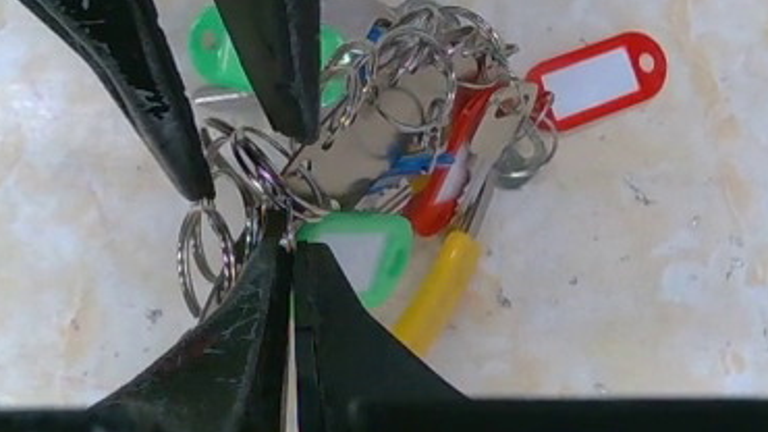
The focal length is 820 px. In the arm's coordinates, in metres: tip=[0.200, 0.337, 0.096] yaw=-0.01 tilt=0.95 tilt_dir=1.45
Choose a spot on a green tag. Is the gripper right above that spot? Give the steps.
Green tag: at (368, 244)
Spot straight below the gripper: (254, 237)
Gap right in the picture ≈ 0.017 m
Gap up in the picture ≈ 0.001 m
Picture right, in the arm's axes = (cos(yaw), sin(yaw)) = (cos(-0.01), sin(-0.01)) = (1.000, -0.010)
Picture up, in the arm's axes = (-sin(yaw), cos(yaw)) = (0.010, 1.000)
Move = gap right × picture right + gap up × picture up = 0.017 × (1.000, -0.010) + 0.001 × (0.010, 1.000) = (0.017, 0.001) m
Target = tip + move = (0.200, 0.337) + (0.017, 0.001) = (0.217, 0.338) m
Distance to move = √(0.017² + 0.001²) = 0.017 m
Lined up (within 0.02 m)? 0.017 < 0.02, so yes
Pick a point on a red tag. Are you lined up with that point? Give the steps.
Red tag: at (607, 77)
Spot straight below the gripper: (254, 237)
Gap right in the picture ≈ 0.107 m
Gap up in the picture ≈ 0.049 m
Picture right, in the arm's axes = (cos(yaw), sin(yaw)) = (cos(-0.01), sin(-0.01)) = (1.000, -0.010)
Picture up, in the arm's axes = (-sin(yaw), cos(yaw)) = (0.010, 1.000)
Move = gap right × picture right + gap up × picture up = 0.107 × (1.000, -0.010) + 0.049 × (0.010, 1.000) = (0.107, 0.048) m
Target = tip + move = (0.200, 0.337) + (0.107, 0.048) = (0.307, 0.385) m
Distance to move = √(0.107² + 0.048²) = 0.117 m
Lined up (within 0.02 m)? 0.117 ≥ 0.02, so no
